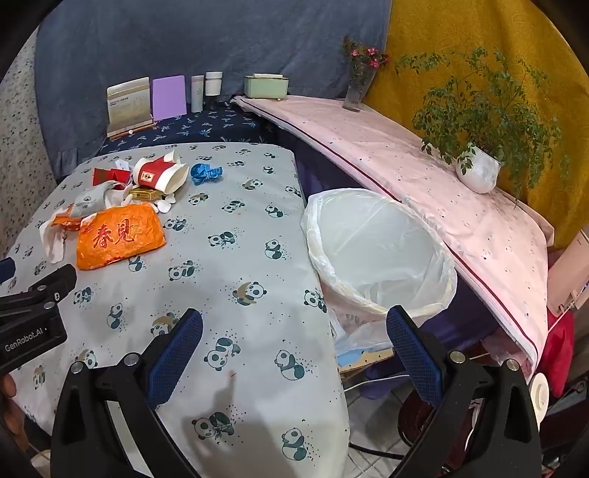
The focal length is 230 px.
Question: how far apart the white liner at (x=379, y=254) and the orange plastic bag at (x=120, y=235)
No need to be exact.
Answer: Approx. 0.47 m

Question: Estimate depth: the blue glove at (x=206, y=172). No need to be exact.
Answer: Approx. 0.37 m

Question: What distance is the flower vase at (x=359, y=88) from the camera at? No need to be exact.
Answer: Approx. 0.95 m

